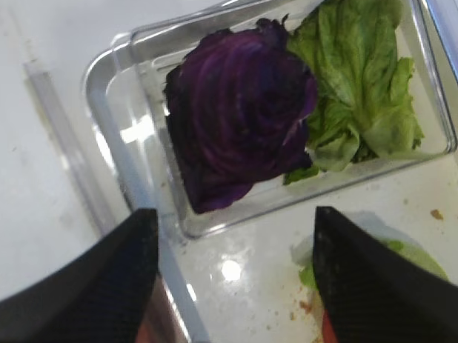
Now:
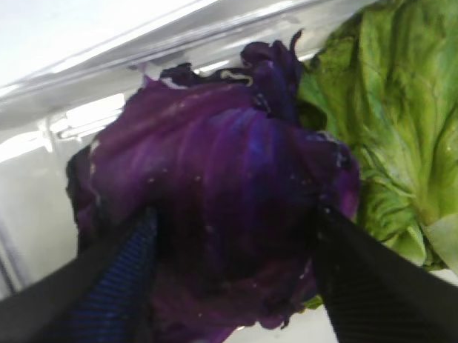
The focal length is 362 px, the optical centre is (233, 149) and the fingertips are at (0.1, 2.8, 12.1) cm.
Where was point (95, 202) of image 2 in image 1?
[180, 92]
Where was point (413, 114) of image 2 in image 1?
[348, 59]
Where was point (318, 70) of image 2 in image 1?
[297, 38]
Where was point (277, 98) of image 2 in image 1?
[274, 45]
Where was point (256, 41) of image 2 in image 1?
[263, 18]
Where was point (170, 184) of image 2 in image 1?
[220, 79]
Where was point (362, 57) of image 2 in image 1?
[320, 29]
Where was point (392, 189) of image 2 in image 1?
[339, 103]
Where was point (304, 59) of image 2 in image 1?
[289, 31]
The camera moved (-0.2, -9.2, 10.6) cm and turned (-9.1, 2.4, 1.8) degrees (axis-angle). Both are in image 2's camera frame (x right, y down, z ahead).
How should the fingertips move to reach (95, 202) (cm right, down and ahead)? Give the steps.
In image 1: (180, 92)
Lens distortion: small
With the camera's turn undone = (180, 92) rotated by (9.1, -2.4, -1.8) degrees = (159, 32)
Disparity in y = 32 - 202 = -170 px
Pixels from centre = 32 - 149 = -117 px
Depth = (focal length · move down - pixels from centre · move ahead) / disparity = (362 · (-9.2) - (-117) · 10.6) / (-170) = (-3330.4 - (-1240.2)) / (-170) = -2090.2 / (-170) = 12.3 cm
Right of the camera = (x - centre x) · depth / focal length = (95 - 233) · 12.3 / 362 = -4.7 cm
Down from the camera = (y - centre y) · depth / focal length = (202 - 149) · 12.3 / 362 = 1.8 cm
Offset = (right, down, depth) - fingertips = (-4.7, 1.8, 12.3) - (0.1, 2.8, 12.1) = (-4.8, -1.0, 0.2) cm
Would the fingertips close on that exact spot? maybe
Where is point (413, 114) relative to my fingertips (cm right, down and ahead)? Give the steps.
In image 1: (348, 59)
Lens distortion: small
With the camera's turn undone = (348, 59) rotated by (9.1, -2.4, -1.8) degrees = (333, -7)
Disparity in y = -7 - 114 = -121 px
Pixels from centre = -7 - 149 = -156 px
Depth = (focal length · move down - pixels from centre · move ahead) / disparity = (362 · (-9.2) - (-156) · 10.6) / (-121) = (-3330.4 - (-1653.6)) / (-121) = -1676.8 / (-121) = 13.9 cm
Right of the camera = (x - centre x) · depth / focal length = (413 - 233) · 13.9 / 362 = 6.9 cm
Down from the camera = (y - centre y) · depth / focal length = (114 - 149) · 13.9 / 362 = -1.3 cm
Offset = (right, down, depth) - fingertips = (6.9, -1.3, 13.9) - (0.1, 2.8, 12.1) = (6.8, -4.1, 1.8) cm
Would the fingertips close on that exact spot? no
